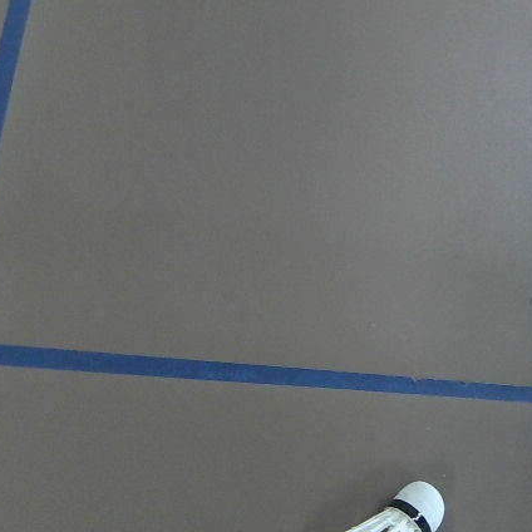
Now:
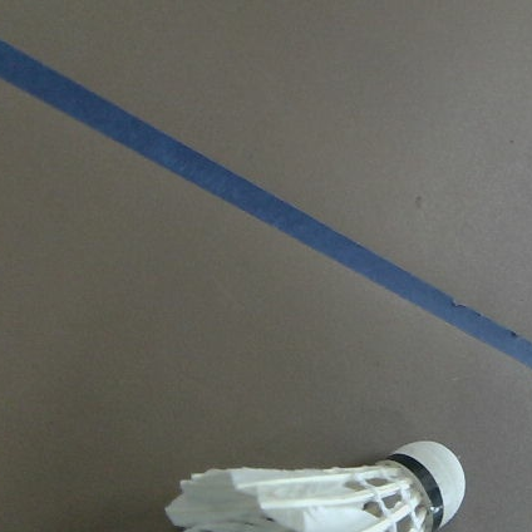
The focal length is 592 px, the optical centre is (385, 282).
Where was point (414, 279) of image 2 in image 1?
[382, 376]
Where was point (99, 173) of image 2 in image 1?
[179, 399]
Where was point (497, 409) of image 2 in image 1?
[464, 436]
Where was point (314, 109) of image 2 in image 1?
[284, 299]
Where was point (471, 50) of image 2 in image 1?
[376, 198]
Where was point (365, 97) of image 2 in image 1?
[313, 273]
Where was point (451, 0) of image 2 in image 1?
[351, 169]
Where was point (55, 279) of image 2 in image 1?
[179, 466]
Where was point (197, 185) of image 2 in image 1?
[232, 380]
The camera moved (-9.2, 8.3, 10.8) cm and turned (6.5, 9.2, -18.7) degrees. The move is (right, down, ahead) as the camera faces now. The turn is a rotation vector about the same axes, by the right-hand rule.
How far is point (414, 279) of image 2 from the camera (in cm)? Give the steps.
Match in image 1: (382, 376)
Lens distortion: small
Corrected for the turn = (382, 376) rotated by (-6.5, -9.2, 18.7) degrees = (244, 426)
Disparity in x = 244 - 414 = -170 px
Pixels from centre = 244 - 385 = -141 px
Depth = (focal length · move right - pixels from centre · move ahead) / disparity = (592 · (-9.2) - (-141) · 10.8) / (-170) = (-5446.4 - (-1522.8)) / (-170) = -3923.6 / (-170) = 23.1 cm
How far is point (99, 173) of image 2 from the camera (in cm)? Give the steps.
Match in image 1: (179, 399)
Lens distortion: small
Corrected for the turn = (179, 399) rotated by (-6.5, -9.2, 18.7) degrees = (18, 385)
Disparity in y = 385 - 173 = 212 px
Pixels from centre = 385 - 282 = 103 px
Depth = (focal length · move down - pixels from centre · move ahead) / disparity = (592 · 8.3 - 103 · 10.8) / 212 = (4913.6 - 1112.4) / 212 = 3801.2 / 212 = 17.9 cm
